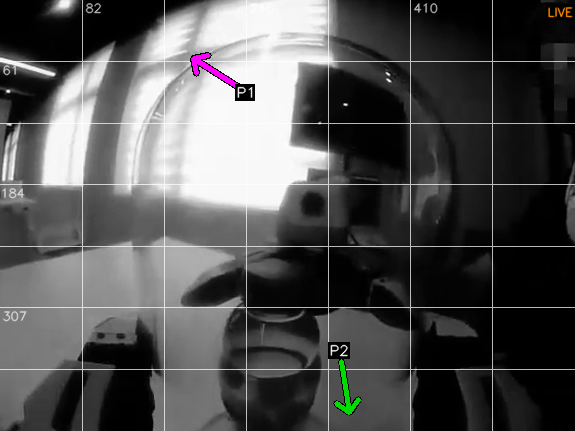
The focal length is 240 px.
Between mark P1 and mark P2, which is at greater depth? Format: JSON {"answer": "mark P1"}
